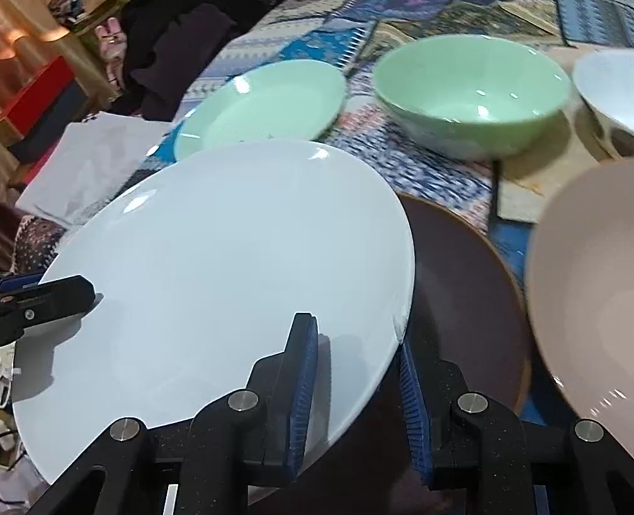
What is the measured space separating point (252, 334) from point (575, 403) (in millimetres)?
118

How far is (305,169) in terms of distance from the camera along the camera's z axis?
163 mm

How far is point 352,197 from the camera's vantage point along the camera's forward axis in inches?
5.80

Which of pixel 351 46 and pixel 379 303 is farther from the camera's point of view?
pixel 351 46

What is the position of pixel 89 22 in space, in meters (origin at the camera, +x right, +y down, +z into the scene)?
(-0.983, -0.947, 1.200)

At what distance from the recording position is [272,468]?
0.216 feet

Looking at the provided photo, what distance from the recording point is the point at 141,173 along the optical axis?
0.388 metres

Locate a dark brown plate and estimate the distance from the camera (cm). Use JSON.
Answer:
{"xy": [462, 313], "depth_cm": 17.0}

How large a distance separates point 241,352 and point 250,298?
22 millimetres

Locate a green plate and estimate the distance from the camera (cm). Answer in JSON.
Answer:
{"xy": [261, 107], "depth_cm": 38.6}

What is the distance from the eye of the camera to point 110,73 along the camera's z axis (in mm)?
914

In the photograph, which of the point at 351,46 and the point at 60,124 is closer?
the point at 351,46

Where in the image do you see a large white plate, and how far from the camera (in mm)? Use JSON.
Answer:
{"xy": [211, 282], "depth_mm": 162}

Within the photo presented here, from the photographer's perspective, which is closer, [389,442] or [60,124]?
[389,442]

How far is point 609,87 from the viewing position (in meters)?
0.220

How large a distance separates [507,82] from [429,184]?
0.403ft

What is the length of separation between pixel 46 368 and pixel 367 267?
157 millimetres

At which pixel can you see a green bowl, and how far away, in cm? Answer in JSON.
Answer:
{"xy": [472, 100], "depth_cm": 27.9}

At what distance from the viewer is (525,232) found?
0.192 metres

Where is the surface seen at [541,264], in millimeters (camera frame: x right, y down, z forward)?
(93, 4, 142)

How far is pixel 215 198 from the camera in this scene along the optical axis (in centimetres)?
17.9
